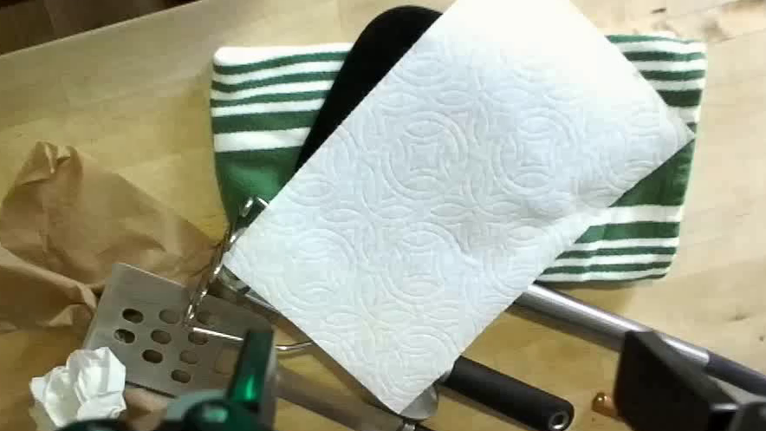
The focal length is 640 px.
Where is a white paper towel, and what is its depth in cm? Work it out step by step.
Pixel: (514, 125)
Endpoints: (302, 329), (605, 39)
Size in pixels = √((605 − 302)² + (329 − 39)²) = 419 px
Actual size ≈ 27.6 cm
Depth = focal length × actual size / size in pixels = 640 × 27.6 / 419 = 42.2 cm
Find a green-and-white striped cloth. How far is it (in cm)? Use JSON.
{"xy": [271, 81], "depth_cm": 42.3}
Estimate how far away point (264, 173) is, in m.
0.437
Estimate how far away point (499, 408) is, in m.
0.496
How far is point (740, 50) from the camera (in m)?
0.441
